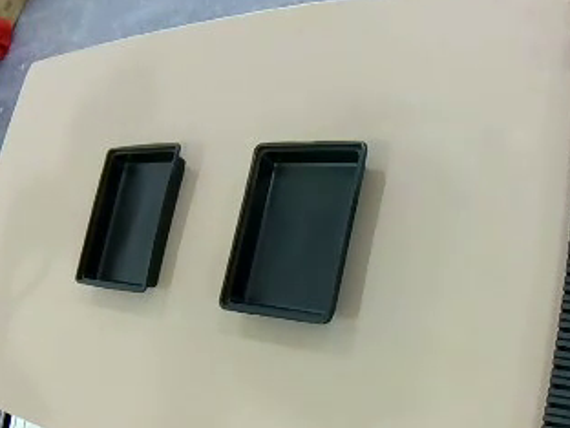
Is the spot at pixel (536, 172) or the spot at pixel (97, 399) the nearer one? spot at pixel (536, 172)
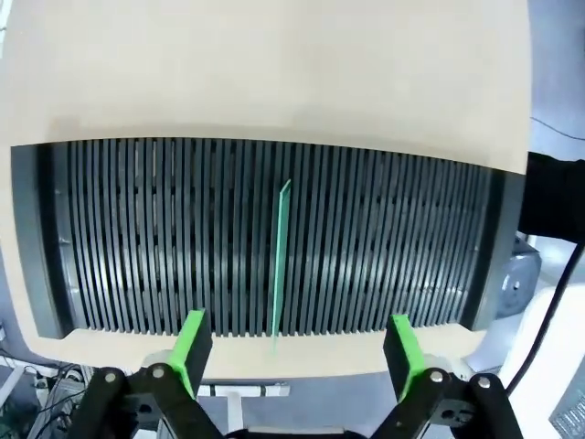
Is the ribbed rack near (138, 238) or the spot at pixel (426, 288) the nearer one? ribbed rack near (138, 238)
